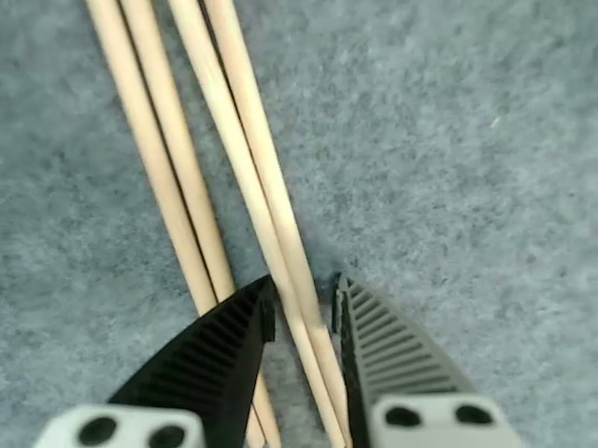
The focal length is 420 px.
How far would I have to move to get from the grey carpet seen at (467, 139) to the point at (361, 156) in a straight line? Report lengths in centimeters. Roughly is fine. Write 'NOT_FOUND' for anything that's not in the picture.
The segment joining the grey carpet seen at (467, 139) and the point at (361, 156) has a length of 3 cm.
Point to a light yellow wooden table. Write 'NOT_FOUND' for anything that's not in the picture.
NOT_FOUND
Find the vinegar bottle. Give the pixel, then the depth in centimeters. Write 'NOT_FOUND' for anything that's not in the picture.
NOT_FOUND
